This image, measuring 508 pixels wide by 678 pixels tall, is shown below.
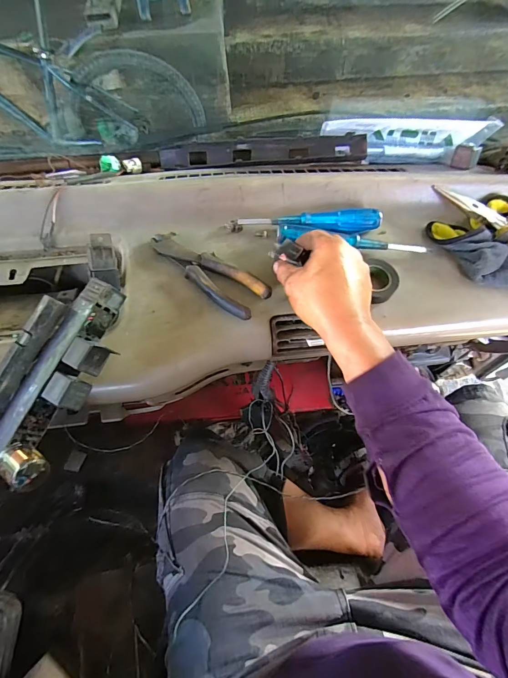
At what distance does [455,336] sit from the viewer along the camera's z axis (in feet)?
1.483

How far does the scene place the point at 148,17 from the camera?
1440 millimetres

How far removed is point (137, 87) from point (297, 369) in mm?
1493

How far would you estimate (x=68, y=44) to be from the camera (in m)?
1.326

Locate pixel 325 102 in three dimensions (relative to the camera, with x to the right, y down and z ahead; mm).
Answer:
(358, -1180, 1760)

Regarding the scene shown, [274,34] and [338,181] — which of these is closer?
[338,181]

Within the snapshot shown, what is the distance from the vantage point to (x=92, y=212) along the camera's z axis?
1.498ft

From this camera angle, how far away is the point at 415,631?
0.389 m

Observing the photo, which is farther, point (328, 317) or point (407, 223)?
point (407, 223)

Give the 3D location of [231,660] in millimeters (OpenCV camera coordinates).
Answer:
(-25, 363, 397)

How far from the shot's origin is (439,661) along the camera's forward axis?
0.326 m

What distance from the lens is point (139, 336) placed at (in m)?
0.399

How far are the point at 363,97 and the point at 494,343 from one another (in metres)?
1.627

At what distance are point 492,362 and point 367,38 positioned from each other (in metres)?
1.530

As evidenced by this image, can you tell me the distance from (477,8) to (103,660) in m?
2.347

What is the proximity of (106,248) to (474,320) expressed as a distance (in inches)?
17.86

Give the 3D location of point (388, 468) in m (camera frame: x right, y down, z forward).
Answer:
(0.119, 0.114, 0.311)

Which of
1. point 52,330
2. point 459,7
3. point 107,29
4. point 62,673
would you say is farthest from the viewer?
point 459,7

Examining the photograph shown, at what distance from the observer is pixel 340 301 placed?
34.8 centimetres

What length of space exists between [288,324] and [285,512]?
1.216 feet

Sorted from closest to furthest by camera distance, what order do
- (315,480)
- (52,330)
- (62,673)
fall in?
(52,330) < (62,673) < (315,480)

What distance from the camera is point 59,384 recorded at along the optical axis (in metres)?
0.336

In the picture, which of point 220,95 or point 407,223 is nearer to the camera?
point 407,223
